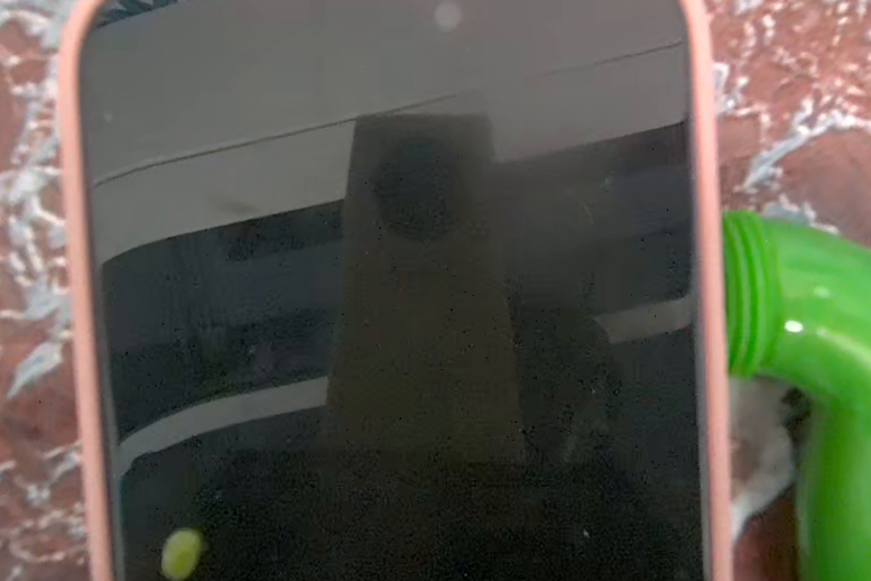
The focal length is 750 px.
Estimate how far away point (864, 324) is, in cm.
8.8
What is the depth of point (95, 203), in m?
0.09
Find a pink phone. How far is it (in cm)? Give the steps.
Location: (270, 252)
Endpoints: (82, 432), (724, 404)
Size in the image = √((724 − 82)² + (432 − 404)²) = 643 px
Real size ≈ 7.4 cm
Depth = focal length × real size ÷ size in the image = 750 × 7.4 ÷ 643 = 8.6 cm
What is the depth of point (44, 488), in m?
0.10
